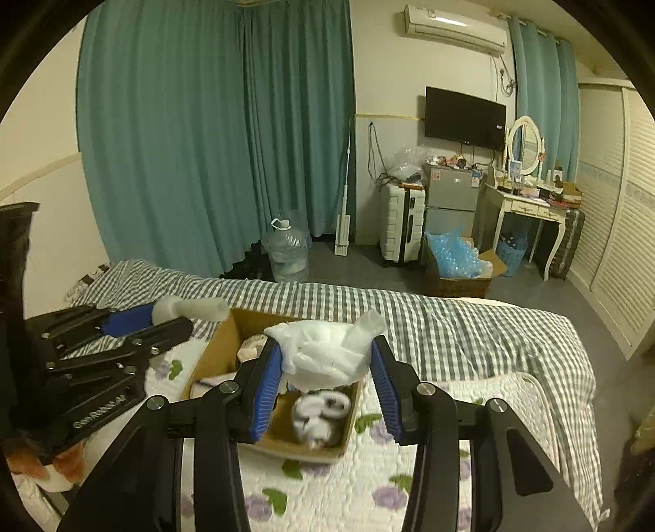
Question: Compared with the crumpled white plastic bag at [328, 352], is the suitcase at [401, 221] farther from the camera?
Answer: Yep

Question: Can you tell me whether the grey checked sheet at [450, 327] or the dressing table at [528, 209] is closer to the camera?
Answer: The grey checked sheet

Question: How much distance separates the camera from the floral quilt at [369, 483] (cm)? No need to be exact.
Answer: About 25 cm

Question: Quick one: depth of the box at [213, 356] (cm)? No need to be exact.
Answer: About 33 cm

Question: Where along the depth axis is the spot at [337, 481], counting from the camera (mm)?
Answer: About 263 mm

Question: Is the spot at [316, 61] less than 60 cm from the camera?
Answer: Nope

